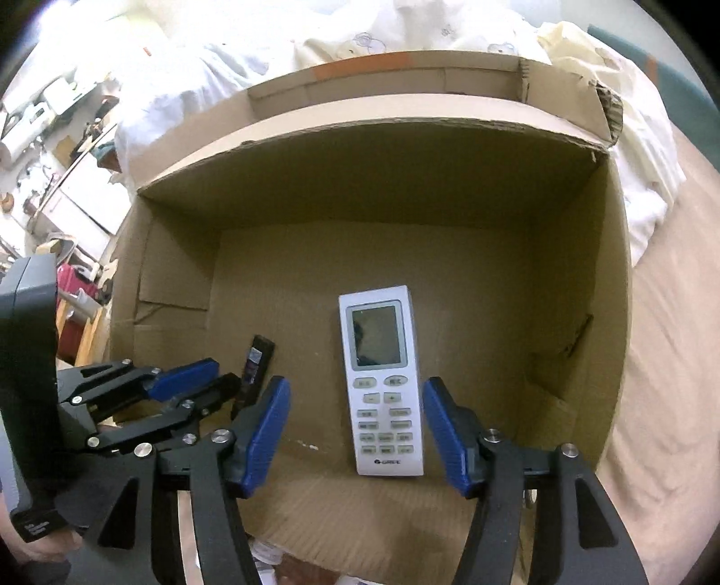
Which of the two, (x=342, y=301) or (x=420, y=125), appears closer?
(x=420, y=125)

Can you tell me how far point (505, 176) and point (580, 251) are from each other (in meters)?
0.05

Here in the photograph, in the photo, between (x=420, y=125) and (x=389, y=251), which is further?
(x=389, y=251)

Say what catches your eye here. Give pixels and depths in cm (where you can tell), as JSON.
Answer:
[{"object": "open cardboard box", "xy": [405, 179], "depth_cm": 12.4}, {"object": "tan sheet", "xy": [665, 360]}, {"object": "black stick-shaped battery", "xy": [257, 355], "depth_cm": 20.2}, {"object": "rumpled white duvet", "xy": [450, 27]}, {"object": "white Gree remote", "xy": [378, 341], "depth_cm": 16.3}]

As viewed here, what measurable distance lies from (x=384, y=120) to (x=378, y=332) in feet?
0.38

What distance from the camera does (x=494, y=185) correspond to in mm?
111

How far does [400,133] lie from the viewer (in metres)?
0.09

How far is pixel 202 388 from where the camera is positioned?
0.14 metres

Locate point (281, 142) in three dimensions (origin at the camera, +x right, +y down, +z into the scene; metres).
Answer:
(-0.034, -0.074, 0.102)

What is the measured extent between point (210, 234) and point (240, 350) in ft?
0.37

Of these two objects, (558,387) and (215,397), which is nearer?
(558,387)

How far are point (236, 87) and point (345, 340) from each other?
552 millimetres

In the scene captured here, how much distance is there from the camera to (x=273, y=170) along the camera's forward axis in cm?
12.7

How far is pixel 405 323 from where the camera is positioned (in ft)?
0.52

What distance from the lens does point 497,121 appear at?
0.234ft

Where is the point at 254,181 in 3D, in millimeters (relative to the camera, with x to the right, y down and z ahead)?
(-60, -75, 139)

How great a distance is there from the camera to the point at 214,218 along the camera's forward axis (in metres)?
0.20

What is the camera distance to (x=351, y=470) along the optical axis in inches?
6.58
